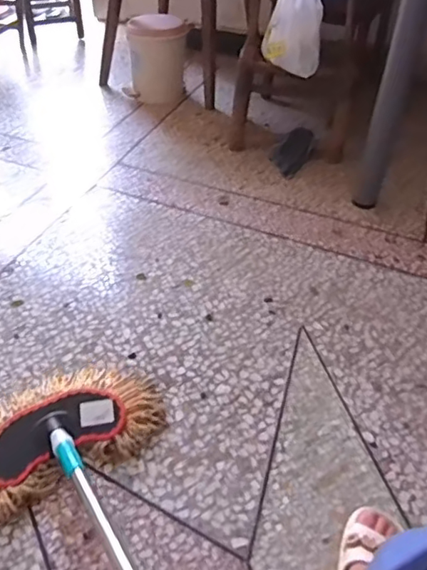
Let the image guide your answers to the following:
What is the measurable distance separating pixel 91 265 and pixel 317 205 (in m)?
0.69

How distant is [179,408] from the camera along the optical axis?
108.6 cm

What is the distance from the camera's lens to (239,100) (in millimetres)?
1763

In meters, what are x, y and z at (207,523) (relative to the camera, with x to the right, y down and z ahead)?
(-0.016, 0.371, 0.943)

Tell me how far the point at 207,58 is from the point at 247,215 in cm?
85.4

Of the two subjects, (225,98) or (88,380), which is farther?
(225,98)

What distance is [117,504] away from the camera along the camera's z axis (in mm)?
949

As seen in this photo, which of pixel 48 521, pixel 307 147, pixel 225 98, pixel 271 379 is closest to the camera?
pixel 48 521

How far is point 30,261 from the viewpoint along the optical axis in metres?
1.35

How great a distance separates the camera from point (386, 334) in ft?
4.12

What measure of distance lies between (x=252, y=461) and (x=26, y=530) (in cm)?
39.3

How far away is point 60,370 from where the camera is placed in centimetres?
111.7

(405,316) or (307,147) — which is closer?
(405,316)

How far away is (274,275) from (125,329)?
40.2 cm

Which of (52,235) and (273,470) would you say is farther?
(52,235)

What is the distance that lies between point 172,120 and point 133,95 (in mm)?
235

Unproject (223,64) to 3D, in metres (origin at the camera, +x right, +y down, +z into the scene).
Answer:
(0.045, -1.013, 2.337)

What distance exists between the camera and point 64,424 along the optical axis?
100.1 centimetres

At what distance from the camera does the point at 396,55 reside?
149.5 centimetres

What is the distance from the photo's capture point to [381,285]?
4.506 feet

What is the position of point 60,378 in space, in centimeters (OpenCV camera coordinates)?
(-30.8, 17.7, 108.7)

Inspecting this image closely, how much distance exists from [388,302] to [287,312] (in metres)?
0.24

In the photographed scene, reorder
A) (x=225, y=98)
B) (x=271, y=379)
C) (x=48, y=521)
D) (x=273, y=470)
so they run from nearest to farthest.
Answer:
1. (x=48, y=521)
2. (x=273, y=470)
3. (x=271, y=379)
4. (x=225, y=98)
